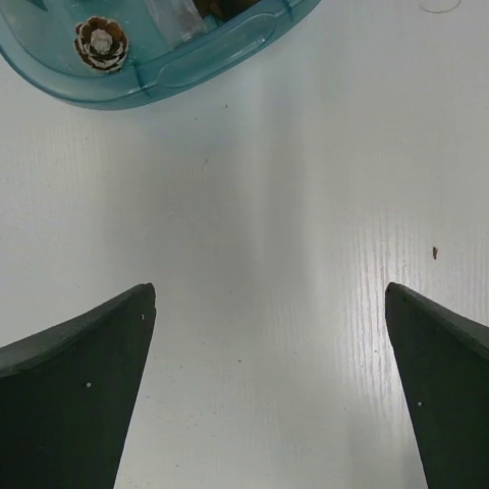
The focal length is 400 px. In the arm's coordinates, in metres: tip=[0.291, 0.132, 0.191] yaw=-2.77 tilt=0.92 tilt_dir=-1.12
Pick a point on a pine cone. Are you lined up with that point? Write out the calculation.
Pine cone: pixel (100, 43)
Where the gripper would land if lowered straight down: (289, 270)
Error right in the picture ~ -0.143 m
Error up in the picture ~ 0.178 m
Picture right, in the arm's axes = (cos(yaw), sin(yaw)) = (cos(-2.77), sin(-2.77)) = (-0.932, -0.363)
Picture up, in the arm's axes = (-sin(yaw), cos(yaw)) = (0.363, -0.932)
Move = error right * picture right + error up * picture up = -0.143 * (-0.932, -0.363) + 0.178 * (0.363, -0.932) = (0.198, -0.114) m
New position = tip + move = (0.291, 0.132) + (0.198, -0.114) = (0.489, 0.018) m
Distance to move = sqrt(0.198**2 + (-0.114)**2) = 0.228 m
Lined up (within 0.02 m)? 0.228 >= 0.02, so no
